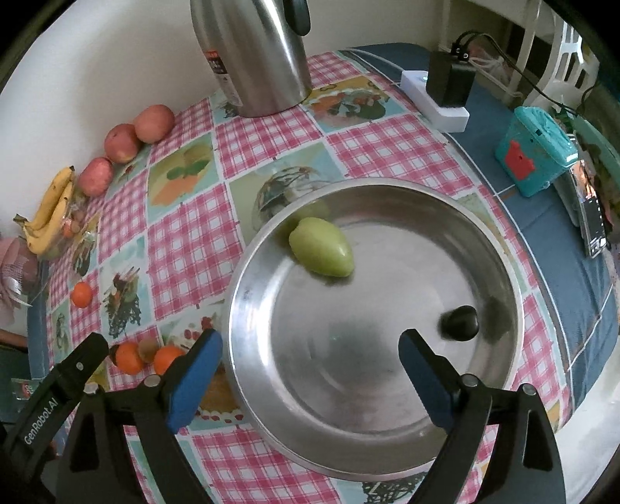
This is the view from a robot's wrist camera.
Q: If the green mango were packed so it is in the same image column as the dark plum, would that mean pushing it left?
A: No
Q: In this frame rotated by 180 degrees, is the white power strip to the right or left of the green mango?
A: Left
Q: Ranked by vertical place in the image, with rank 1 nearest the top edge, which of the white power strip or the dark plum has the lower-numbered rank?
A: The white power strip
